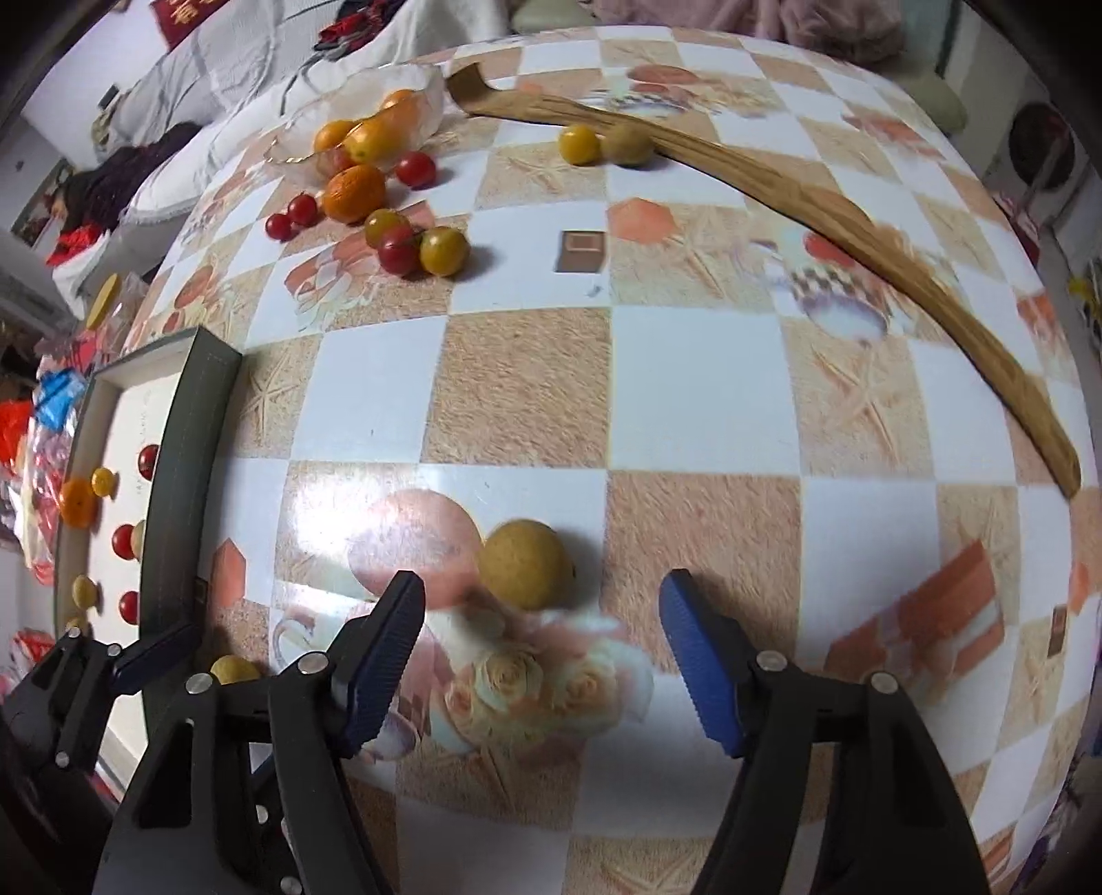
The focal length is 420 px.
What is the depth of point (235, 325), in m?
0.196
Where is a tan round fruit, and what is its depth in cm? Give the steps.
Position in the image: (525, 566)
Opposite edges: (479, 552), (572, 576)
Size in pixels = √((572 - 479)² + (576 - 552)²) = 96 px
Actual size ≈ 2.7 cm
Depth = focal length · actual size / size in pixels = 420 · 2.7 / 96 = 11.8 cm
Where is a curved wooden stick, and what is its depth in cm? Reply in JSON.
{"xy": [820, 209], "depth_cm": 13.6}
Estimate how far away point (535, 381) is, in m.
0.147
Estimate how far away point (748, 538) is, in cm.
12.1
